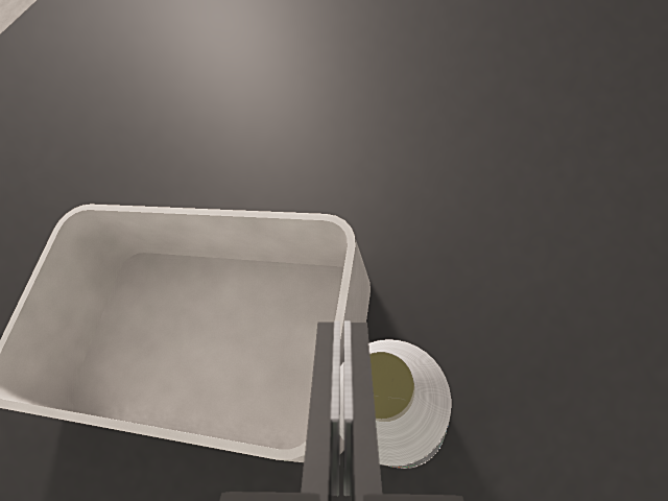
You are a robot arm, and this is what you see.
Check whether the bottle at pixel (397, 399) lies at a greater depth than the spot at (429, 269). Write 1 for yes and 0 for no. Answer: 0
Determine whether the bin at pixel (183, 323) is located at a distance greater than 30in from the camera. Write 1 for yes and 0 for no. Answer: 0
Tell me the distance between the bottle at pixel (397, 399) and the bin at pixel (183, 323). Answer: roughly 10.2in
